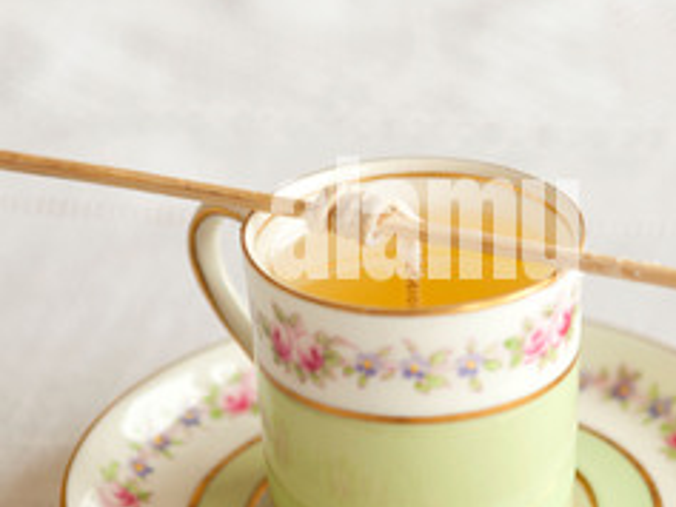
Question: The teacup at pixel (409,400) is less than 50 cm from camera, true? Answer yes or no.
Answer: Yes.

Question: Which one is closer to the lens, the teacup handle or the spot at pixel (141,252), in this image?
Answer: teacup handle

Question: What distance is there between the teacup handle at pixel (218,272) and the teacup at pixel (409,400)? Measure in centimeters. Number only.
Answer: 6.3

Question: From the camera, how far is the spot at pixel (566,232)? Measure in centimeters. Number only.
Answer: 39.3

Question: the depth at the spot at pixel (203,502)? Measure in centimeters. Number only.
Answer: 42.4

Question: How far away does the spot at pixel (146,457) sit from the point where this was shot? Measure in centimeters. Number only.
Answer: 43.6

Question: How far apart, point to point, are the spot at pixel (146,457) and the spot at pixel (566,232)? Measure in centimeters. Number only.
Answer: 9.6

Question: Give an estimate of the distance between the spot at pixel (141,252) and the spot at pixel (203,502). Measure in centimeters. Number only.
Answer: 13.5

